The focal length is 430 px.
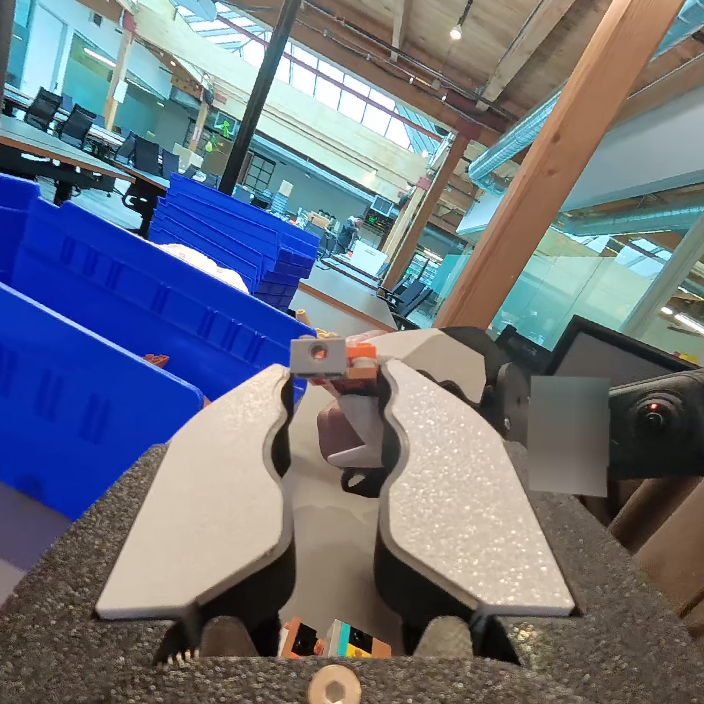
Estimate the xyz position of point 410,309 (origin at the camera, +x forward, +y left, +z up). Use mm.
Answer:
(4295, -559, 359)

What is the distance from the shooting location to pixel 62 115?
5.034 m

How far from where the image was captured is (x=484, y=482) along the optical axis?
3.23 inches

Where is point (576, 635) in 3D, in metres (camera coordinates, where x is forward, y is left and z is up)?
(0.056, -0.031, -0.039)

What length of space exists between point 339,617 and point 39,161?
9.654 feet

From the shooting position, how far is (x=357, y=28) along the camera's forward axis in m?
5.410

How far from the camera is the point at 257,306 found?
1.227ft

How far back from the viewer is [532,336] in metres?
4.129

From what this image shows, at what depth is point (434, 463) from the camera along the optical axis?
0.086 m

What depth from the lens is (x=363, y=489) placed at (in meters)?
0.222

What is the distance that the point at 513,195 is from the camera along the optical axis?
1735 mm

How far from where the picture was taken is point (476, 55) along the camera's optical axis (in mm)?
5327

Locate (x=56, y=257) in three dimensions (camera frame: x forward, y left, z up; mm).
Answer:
(385, 261, 79)
